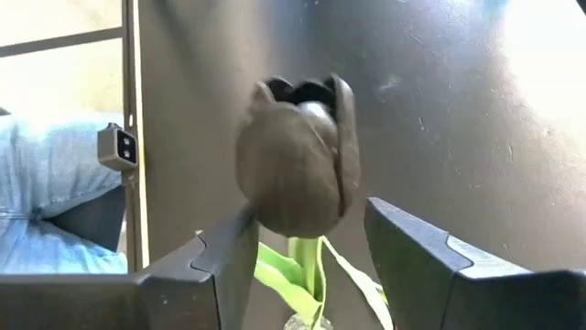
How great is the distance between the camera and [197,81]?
0.449 metres

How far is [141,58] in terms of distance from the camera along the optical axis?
0.468 meters

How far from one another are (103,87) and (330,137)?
60.36 inches

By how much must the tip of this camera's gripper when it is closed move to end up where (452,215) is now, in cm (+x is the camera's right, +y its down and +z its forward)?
(19.3, 4.9, 26.4)

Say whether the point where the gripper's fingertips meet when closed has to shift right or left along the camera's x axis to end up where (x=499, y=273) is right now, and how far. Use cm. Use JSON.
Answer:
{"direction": "right", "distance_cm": 3.0}

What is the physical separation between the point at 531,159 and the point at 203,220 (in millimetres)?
440

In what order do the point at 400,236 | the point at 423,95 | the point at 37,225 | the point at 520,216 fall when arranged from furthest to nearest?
the point at 37,225 > the point at 423,95 > the point at 520,216 > the point at 400,236

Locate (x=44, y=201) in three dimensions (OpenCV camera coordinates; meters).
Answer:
(-0.522, 0.082, 0.621)

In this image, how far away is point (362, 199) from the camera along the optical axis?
1.263 feet

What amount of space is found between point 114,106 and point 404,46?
1260 millimetres

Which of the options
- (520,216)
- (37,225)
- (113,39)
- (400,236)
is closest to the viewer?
(400,236)

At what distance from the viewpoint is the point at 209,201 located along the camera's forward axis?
0.393 m

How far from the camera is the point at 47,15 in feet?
4.832

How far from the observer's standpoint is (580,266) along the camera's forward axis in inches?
13.74

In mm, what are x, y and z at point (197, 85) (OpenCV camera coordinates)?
(-142, -115, 447)

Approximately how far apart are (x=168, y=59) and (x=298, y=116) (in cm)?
44.7

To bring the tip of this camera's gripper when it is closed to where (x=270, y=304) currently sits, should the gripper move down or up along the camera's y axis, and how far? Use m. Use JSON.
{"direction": "down", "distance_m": 0.151}

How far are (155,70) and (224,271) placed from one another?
0.473m

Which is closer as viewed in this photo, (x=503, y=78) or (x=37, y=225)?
(x=503, y=78)

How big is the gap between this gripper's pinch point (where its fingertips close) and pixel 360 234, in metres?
0.283

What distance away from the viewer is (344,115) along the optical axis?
0.098 meters

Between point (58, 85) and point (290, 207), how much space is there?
5.518 feet

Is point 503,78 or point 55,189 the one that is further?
point 55,189

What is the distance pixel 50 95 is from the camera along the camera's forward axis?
132.6cm

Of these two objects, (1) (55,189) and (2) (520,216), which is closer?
(2) (520,216)

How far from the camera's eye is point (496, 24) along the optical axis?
1.496ft

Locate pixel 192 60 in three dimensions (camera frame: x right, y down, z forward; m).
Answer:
(-0.154, -0.159, 0.461)
